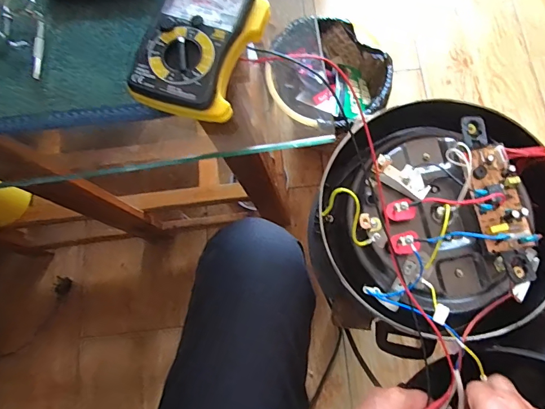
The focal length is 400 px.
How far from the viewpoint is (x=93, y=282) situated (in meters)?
1.017

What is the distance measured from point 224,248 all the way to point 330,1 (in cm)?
100.2

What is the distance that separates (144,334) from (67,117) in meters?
0.693

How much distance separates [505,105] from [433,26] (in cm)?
32.7

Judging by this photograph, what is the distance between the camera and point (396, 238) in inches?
15.99

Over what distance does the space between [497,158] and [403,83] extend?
71.8 cm

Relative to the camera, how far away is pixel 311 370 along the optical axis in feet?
2.957

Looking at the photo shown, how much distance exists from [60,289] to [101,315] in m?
0.121

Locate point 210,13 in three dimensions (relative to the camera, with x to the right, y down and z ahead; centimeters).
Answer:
(-4.7, -15.0, 32.1)

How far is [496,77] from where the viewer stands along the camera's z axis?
3.366ft

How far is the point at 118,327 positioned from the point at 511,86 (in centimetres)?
116.7

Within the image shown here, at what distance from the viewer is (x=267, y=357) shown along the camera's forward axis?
0.418 m

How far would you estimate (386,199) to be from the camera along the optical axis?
1.435ft

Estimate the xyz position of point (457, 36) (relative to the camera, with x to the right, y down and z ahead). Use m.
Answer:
(0.532, -0.481, 1.089)

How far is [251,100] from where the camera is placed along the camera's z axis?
88.4 cm

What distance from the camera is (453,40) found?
3.574 feet

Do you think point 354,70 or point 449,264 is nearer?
point 449,264

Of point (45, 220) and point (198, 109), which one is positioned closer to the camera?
point (198, 109)

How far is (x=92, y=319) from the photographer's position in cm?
99.5

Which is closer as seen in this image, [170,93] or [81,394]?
[170,93]

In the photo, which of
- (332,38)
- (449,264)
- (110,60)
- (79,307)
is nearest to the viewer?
(110,60)

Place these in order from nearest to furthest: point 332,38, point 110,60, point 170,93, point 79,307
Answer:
point 170,93, point 110,60, point 332,38, point 79,307

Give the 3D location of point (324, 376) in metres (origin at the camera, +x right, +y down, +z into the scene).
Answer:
(0.119, 0.378, 0.885)
